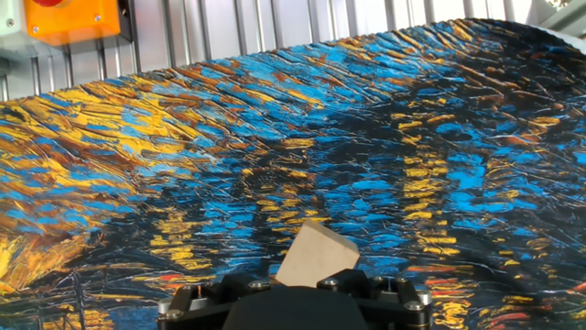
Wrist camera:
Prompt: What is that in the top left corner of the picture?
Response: It's an orange box with a round red part on it, partly cut off by the edge of the photo.

Prompt: What depth does the camera see the block @ (x=315, y=255) at? In cm, please. A rough figure will do.
Response: 38 cm

Prompt: What is the distance between the camera and the surface at (x=265, y=249)? In cm, please. A rough figure will do.
Response: 45 cm

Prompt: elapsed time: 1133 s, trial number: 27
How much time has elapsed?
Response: The elapsed time is 1133 s.

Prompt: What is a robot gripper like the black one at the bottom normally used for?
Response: Grasping and moving objects

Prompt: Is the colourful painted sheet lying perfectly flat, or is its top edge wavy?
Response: Its top edge is wavy

Prompt: i need the depth for the surface at (x=41, y=179)
In cm, please. A rough figure will do.
Response: 47 cm

